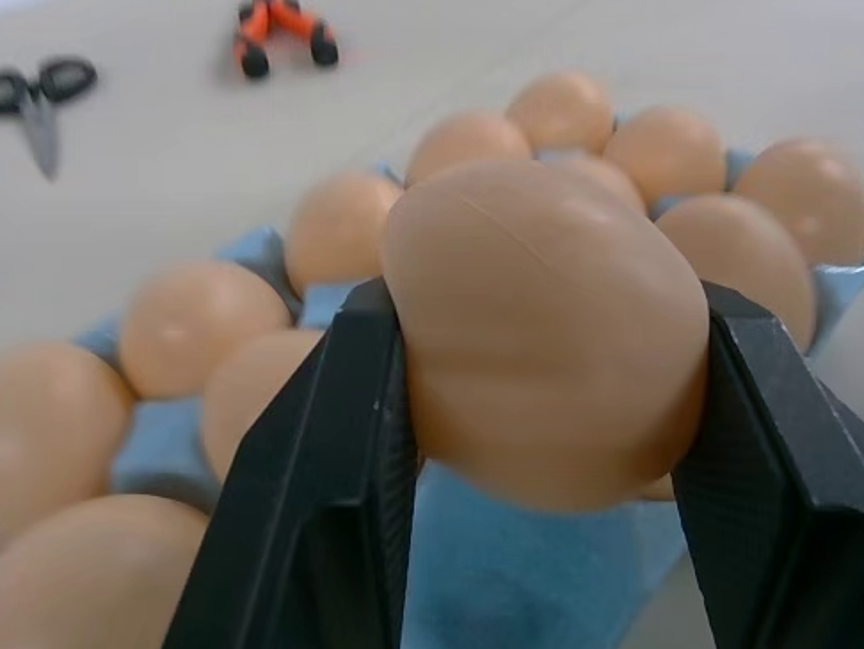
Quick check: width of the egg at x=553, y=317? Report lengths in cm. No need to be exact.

Something like 3 centimetres.

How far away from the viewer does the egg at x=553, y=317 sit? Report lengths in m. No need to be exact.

Depth: 0.07 metres.

